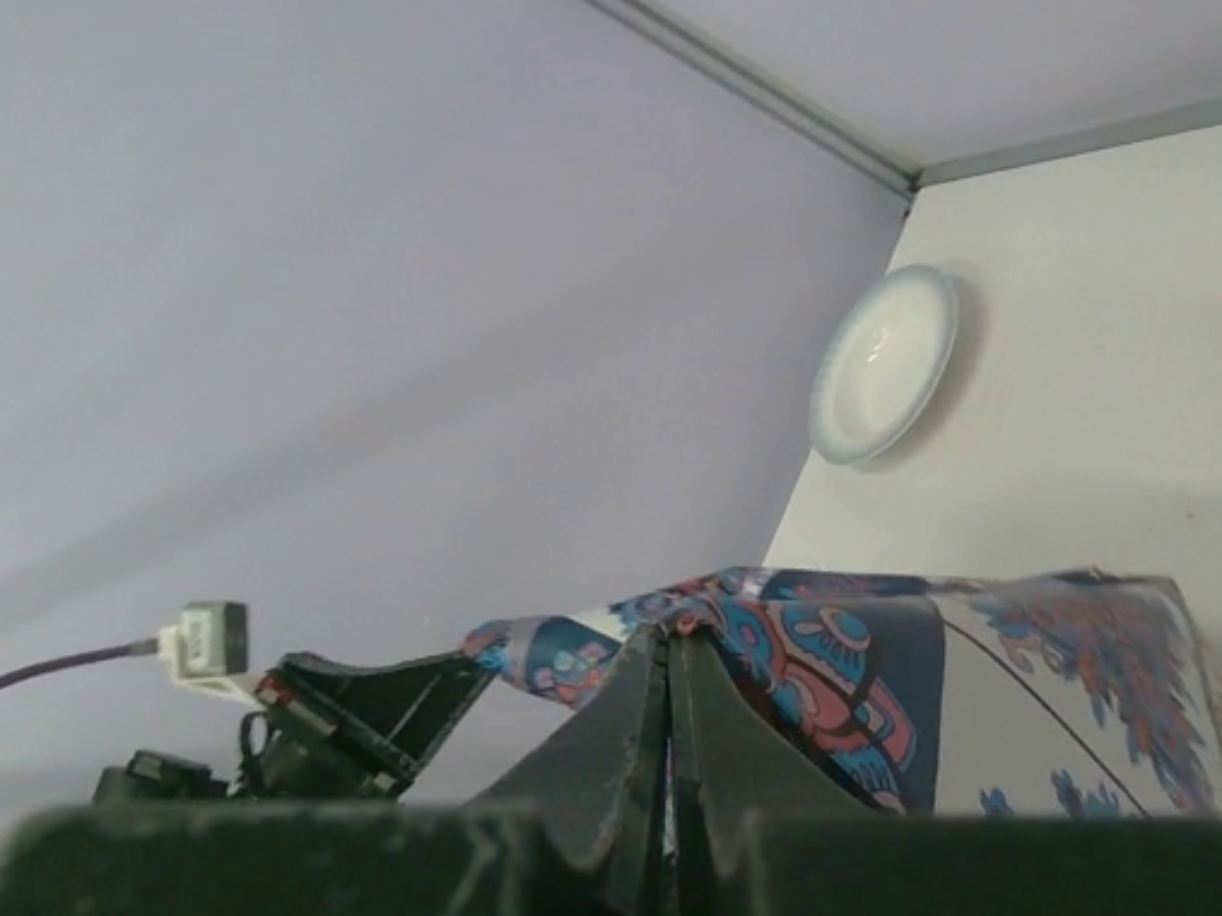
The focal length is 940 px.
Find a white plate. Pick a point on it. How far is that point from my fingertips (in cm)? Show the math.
Where the fingertips would meet: pixel (669, 636), depth ≈ 14.9 cm
White plate: pixel (885, 360), depth ≈ 94.3 cm
Ahead = object depth - fingertip depth = 94.3 - 14.9 = 79.4 cm
Right of the fingertips ≈ 21.0 cm
Down from the fingertips ≈ -18.3 cm
Total distance = √(ahead² + right² + down²) = √(79.4² + 21.0² + (-18.3)²) = 84.1 cm
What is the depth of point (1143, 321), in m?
0.686
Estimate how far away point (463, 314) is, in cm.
94.8
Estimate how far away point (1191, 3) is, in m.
0.622
